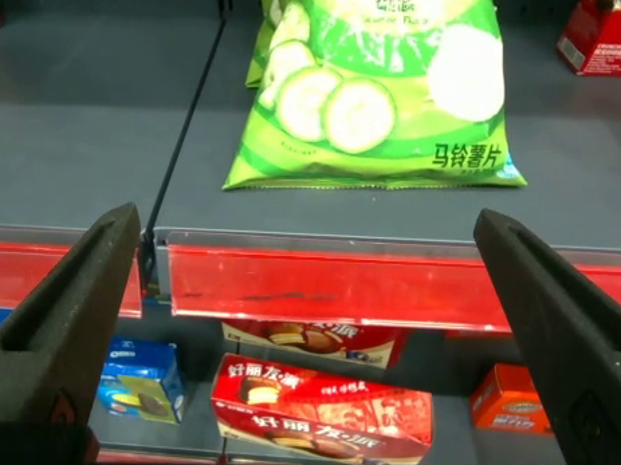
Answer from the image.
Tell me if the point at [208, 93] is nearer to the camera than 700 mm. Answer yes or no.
Yes.
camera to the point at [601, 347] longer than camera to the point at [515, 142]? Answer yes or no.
No.
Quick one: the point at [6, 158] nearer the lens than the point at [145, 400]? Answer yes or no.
Yes.
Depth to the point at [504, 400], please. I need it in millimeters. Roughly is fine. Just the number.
507
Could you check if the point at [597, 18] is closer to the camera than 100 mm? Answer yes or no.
No.
